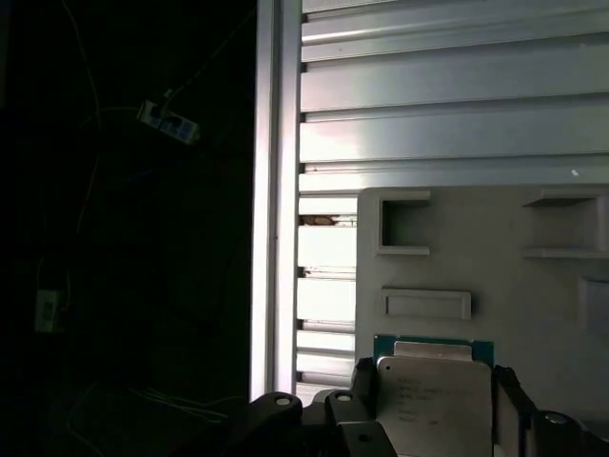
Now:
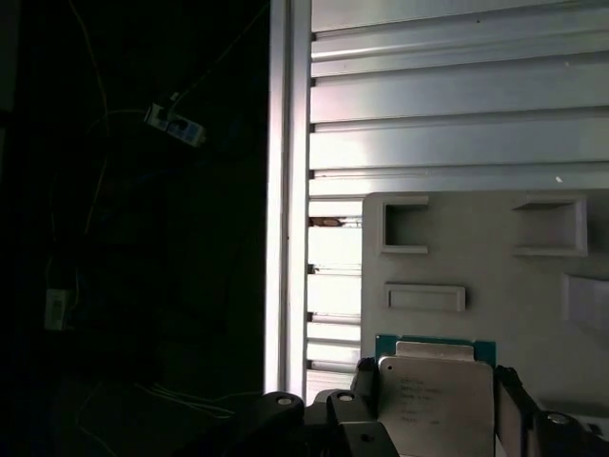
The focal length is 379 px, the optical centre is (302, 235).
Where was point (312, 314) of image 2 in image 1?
[302, 321]
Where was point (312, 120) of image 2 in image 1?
[303, 109]
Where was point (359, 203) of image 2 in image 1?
[353, 199]
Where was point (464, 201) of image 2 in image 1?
[469, 197]
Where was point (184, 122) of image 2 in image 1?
[177, 119]
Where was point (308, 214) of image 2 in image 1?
[298, 212]
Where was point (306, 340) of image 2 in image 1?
[296, 350]
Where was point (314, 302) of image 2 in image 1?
[304, 308]
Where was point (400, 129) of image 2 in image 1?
[398, 118]
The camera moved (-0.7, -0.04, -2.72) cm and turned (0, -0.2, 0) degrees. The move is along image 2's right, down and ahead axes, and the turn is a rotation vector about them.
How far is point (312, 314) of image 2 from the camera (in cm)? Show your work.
In image 1: (302, 321)
Lens distortion: small
Without the rotation = (302, 321) rotated by (0, 0.2, 0) degrees = (303, 321)
Disparity in x = 303 − 312 = -9 px, too small to triangulate
Estimated depth ≈ 31.6 cm
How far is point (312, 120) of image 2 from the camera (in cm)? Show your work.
In image 1: (303, 109)
Lens distortion: small
Without the rotation = (303, 109) rotated by (0, 0.2, 0) degrees = (304, 109)
Disparity in y = 109 − 120 = -11 px
Pixels from centre = 109 − 235 = -126 px
Depth = (focal length × move down − pixels from centre × move ahead) ÷ disparity = (379 × (-0.04) − (-126) × (-2.72)) ÷ (-11) = (-15.16 − 342.72) ÷ (-11) = -357.88 ÷ (-11) = 32.5 cm
